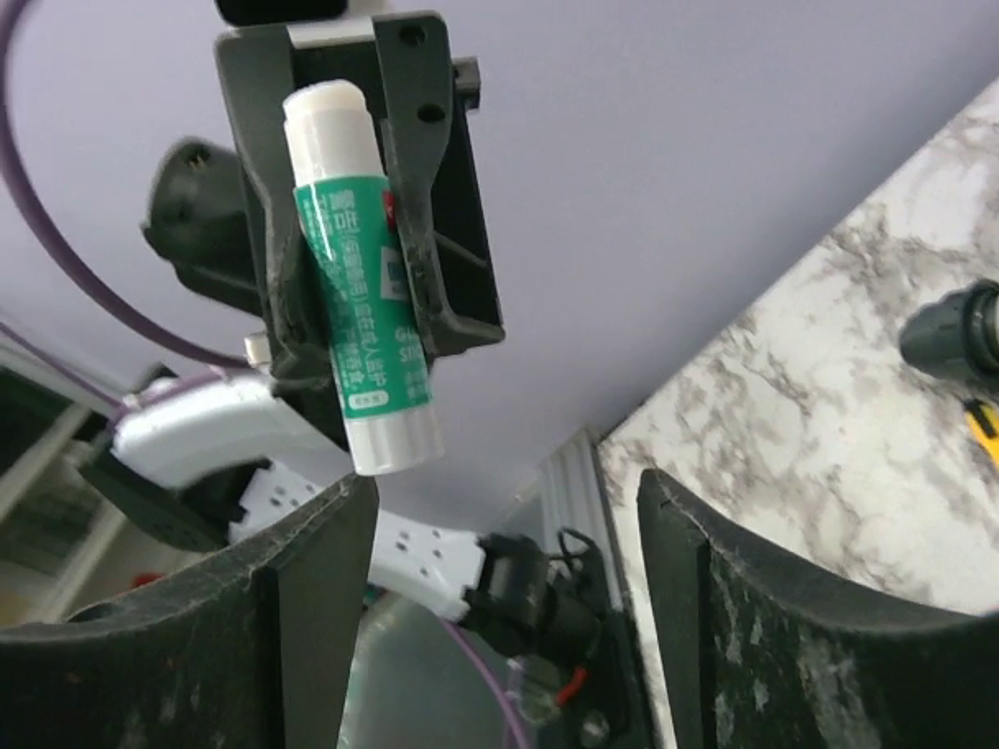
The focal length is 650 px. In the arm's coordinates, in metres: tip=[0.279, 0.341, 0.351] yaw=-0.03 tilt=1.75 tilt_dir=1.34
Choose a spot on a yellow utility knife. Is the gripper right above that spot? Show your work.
Yellow utility knife: pixel (994, 439)
Spot straight below the gripper: (505, 483)
Gap right in the picture: about 0.088 m
Gap up in the picture: about 0.201 m
Picture right, in the arm's axes = (cos(yaw), sin(yaw)) = (cos(-0.03), sin(-0.03)) = (1.000, -0.030)
Picture up, in the arm's axes = (-sin(yaw), cos(yaw)) = (0.030, 1.000)
Move = gap right * picture right + gap up * picture up = 0.088 * (1.000, -0.030) + 0.201 * (0.030, 1.000) = (0.094, 0.198) m
Target = tip + move = (0.279, 0.341) + (0.094, 0.198) = (0.373, 0.539) m
Length of the move = sqrt(0.094^2 + 0.198^2) = 0.219 m
Lined up (within 0.02 m)? 0.219 >= 0.02, so no
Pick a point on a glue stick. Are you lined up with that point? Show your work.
Glue stick: pixel (345, 204)
Spot straight below the gripper: (505, 483)
Gap right in the picture: about 0.027 m, after correcting for the viewing angle (in raw pixels, the point is left of the landing spot)
Gap up in the picture: about 0.011 m
Picture right, in the arm's axes = (cos(yaw), sin(yaw)) = (cos(-0.03), sin(-0.03)) = (1.000, -0.030)
Picture up, in the arm's axes = (-sin(yaw), cos(yaw)) = (0.030, 1.000)
Move = gap right * picture right + gap up * picture up = 0.027 * (1.000, -0.030) + 0.011 * (0.030, 1.000) = (0.027, 0.010) m
Target = tip + move = (0.279, 0.341) + (0.027, 0.010) = (0.306, 0.351) m
Length of the move = sqrt(0.027^2 + 0.010^2) = 0.029 m
Lined up (within 0.02 m)? 0.029 >= 0.02, so no
